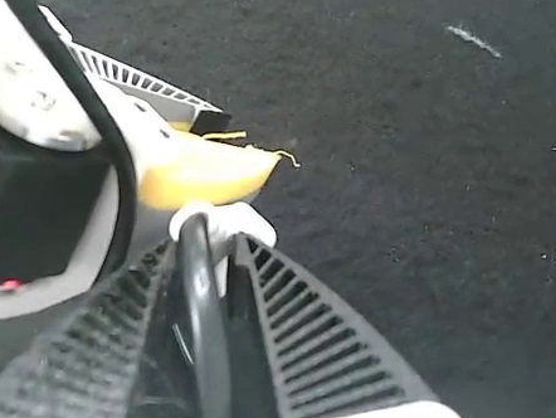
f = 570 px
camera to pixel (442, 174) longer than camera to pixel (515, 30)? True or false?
False
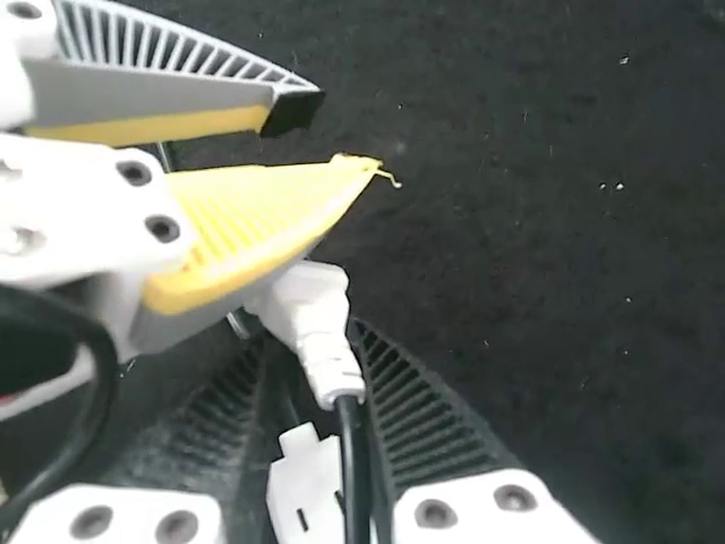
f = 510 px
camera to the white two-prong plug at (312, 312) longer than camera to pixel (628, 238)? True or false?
False
